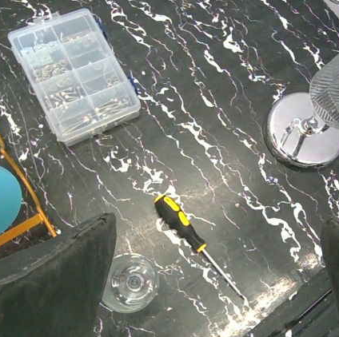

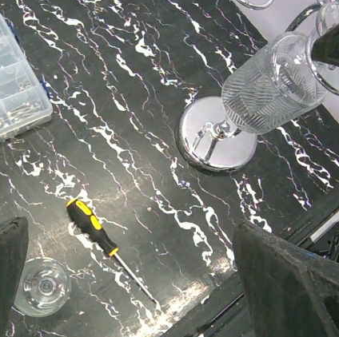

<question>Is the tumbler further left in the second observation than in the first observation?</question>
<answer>Yes</answer>
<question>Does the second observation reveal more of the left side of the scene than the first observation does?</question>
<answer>No</answer>
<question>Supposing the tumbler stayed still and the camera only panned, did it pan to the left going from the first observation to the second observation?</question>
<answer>No</answer>
